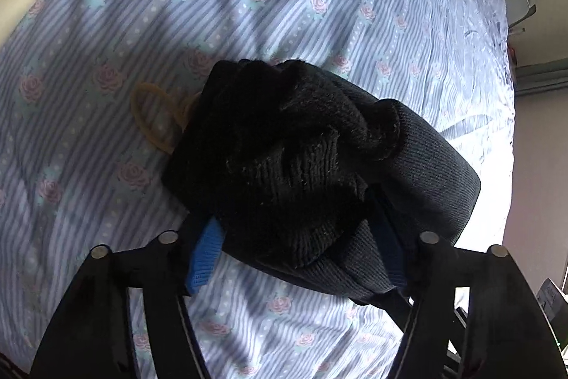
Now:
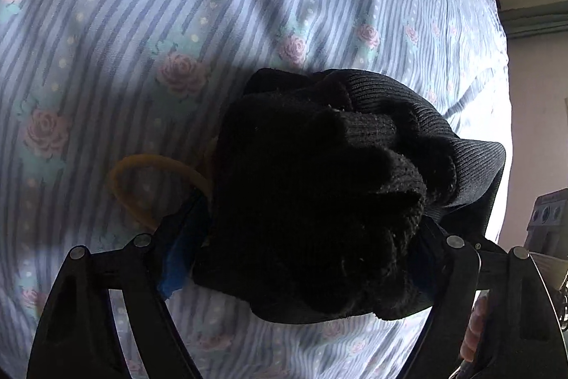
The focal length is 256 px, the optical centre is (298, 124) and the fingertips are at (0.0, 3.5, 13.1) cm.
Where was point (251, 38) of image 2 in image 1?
[246, 52]
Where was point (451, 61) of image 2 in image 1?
[430, 98]
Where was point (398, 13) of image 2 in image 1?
[372, 50]
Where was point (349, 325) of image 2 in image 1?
[297, 307]
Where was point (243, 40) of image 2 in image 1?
[241, 52]
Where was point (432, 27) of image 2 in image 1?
[409, 66]
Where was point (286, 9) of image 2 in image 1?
[272, 39]
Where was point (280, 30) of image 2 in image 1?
[266, 51]
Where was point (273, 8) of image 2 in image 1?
[264, 36]
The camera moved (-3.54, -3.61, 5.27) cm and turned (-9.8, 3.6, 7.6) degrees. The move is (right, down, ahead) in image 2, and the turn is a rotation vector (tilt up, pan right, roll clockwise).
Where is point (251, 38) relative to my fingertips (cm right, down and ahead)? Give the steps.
Same point in image 1: (246, 52)
Lens distortion: small
Without the rotation = (246, 52) rotated by (9.8, -3.6, -7.6) degrees = (212, 10)
Disparity in x = 212 - 251 = -39 px
Pixels from centre = 212 - 298 = -86 px
Depth = (focal length · move right - pixels from centre · move ahead) / disparity = (256 · (-3.54) - (-86) · 5.27) / (-39) = (-906.24 - (-453.22)) / (-39) = -453.02 / (-39) = 11.6 cm
Right of the camera ≈ -2.2 cm
Down from the camera ≈ -4.1 cm
Offset = (right, down, depth) - fingertips = (-2.2, -4.1, 11.6) - (0.0, 3.5, 13.1) = (-2.2, -7.6, -1.5) cm
Would closing now pinch that exact spot? no
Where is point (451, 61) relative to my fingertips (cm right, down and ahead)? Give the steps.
Same point in image 1: (430, 98)
Lens distortion: too large to triangulate
Depth by eye ≈ 26.8 cm
Right of the camera ≈ 19.0 cm
Down from the camera ≈ -7.7 cm
Offset = (right, down, depth) - fingertips = (19.0, -7.7, 26.8) - (0.0, 3.5, 13.1) = (19.0, -11.2, 13.7) cm
Would closing now pinch that exact spot? no
